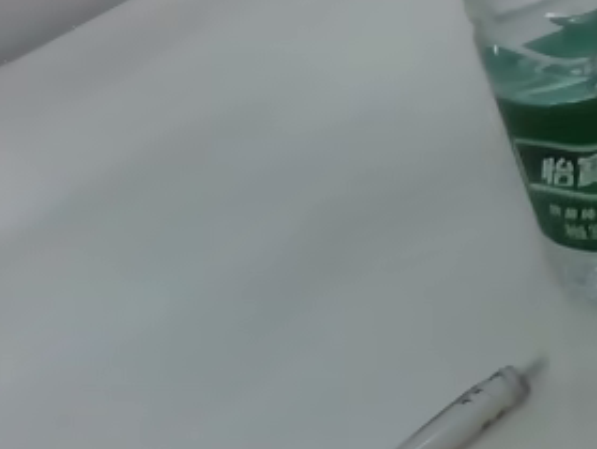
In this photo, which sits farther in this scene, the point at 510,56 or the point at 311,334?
the point at 311,334

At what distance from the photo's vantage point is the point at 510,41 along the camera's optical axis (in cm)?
36.5

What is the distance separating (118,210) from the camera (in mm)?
608

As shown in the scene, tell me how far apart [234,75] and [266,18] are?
0.063 m

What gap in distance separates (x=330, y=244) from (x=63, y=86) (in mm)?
305

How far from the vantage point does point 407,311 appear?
1.501 ft

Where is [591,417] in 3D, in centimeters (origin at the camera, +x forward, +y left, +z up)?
(37.9, -8.7, -5.8)

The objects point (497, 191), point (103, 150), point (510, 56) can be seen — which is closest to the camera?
point (510, 56)

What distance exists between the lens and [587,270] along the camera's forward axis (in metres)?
0.404

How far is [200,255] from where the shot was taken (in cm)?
54.6

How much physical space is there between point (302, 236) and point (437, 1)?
194 millimetres

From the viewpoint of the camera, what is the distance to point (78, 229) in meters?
0.607

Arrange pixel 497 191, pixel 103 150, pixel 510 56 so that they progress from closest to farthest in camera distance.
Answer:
pixel 510 56, pixel 497 191, pixel 103 150

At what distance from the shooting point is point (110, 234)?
59.1 centimetres

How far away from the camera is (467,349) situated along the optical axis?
0.427 metres

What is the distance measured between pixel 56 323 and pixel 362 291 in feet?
0.465

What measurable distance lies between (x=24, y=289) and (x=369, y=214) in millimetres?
164

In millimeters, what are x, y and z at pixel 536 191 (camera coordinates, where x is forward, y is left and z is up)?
(397, -73, 10)

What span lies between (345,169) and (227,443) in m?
0.162

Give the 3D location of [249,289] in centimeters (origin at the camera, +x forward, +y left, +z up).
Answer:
(50.9, 1.9, -2.6)

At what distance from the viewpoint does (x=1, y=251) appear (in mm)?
618

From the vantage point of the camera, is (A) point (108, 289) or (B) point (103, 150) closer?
(A) point (108, 289)
